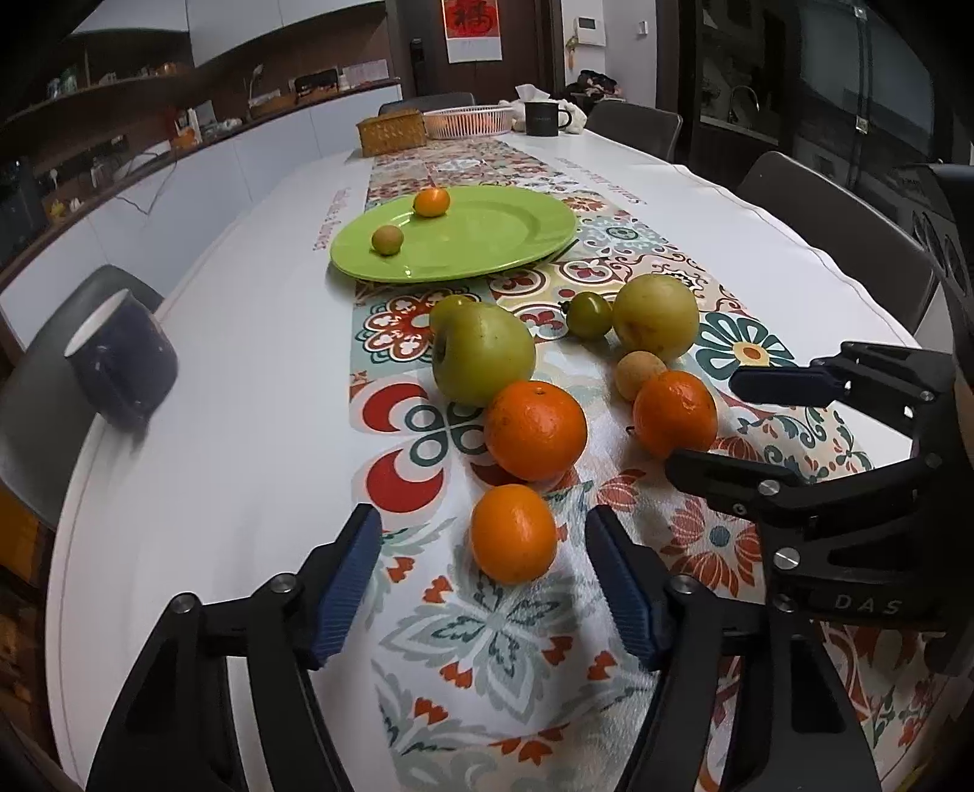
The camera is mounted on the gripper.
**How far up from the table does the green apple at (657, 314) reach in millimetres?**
about 44 millimetres

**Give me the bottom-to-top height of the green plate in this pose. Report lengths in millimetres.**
about 19 millimetres

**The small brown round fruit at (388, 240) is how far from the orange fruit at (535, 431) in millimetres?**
about 231 millimetres

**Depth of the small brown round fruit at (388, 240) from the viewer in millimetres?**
about 280 millimetres

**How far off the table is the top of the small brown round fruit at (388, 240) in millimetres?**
about 28 millimetres

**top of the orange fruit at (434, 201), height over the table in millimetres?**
about 34 millimetres

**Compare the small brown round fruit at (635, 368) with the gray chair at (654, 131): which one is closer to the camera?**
the small brown round fruit

